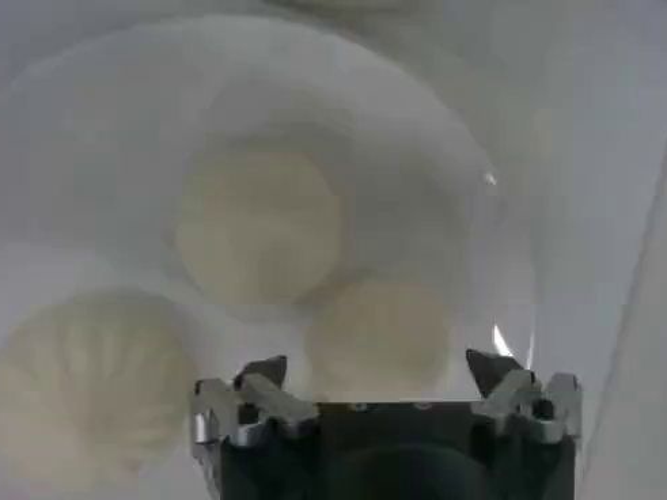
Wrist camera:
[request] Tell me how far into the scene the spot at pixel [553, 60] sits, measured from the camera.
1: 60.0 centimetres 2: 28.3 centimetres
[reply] 2
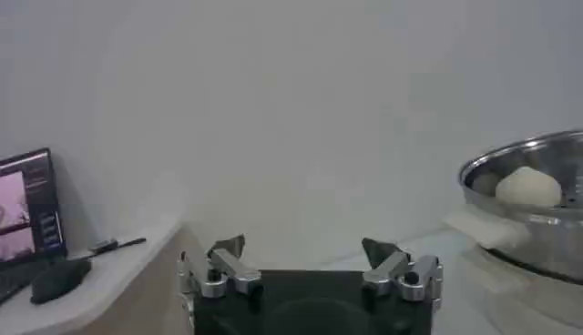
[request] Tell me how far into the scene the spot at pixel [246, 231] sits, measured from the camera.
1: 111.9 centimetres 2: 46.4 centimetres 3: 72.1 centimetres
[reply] 3
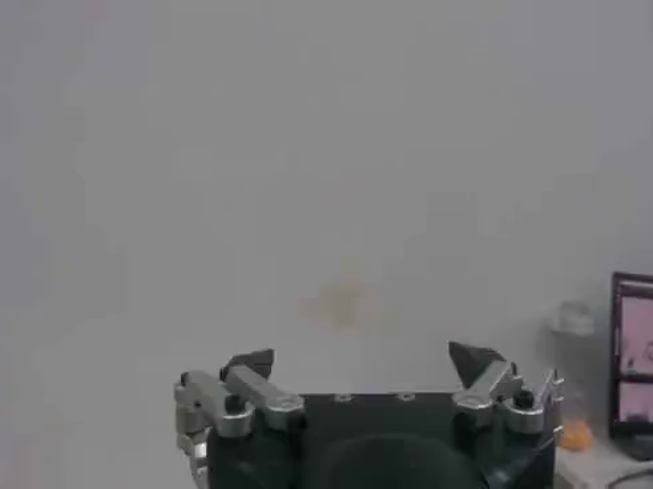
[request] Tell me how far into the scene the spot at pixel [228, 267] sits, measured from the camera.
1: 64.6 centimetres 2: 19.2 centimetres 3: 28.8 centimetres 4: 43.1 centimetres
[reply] 1
